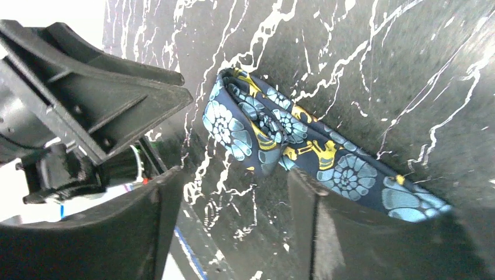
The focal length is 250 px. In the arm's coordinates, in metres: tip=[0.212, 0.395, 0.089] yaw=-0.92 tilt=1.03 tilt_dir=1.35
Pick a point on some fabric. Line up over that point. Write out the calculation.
Fabric: pixel (265, 129)
Where the gripper would land: (281, 160)
Gap right in the picture ≈ -0.013 m
Gap up in the picture ≈ 0.021 m
Picture right, in the arm's axes = (cos(yaw), sin(yaw)) = (cos(-0.92), sin(-0.92)) = (0.606, -0.796)
Picture up, in the arm's axes = (-sin(yaw), cos(yaw)) = (0.796, 0.606)
Move = gap right × picture right + gap up × picture up = -0.013 × (0.606, -0.796) + 0.021 × (0.796, 0.606) = (0.009, 0.023) m
Target = tip + move = (0.212, 0.395) + (0.009, 0.023) = (0.221, 0.418) m
Distance to move = √(0.009² + 0.023²) = 0.025 m
Lined up to begin with (within 0.02 m)? 0.025 ≥ 0.02, so no
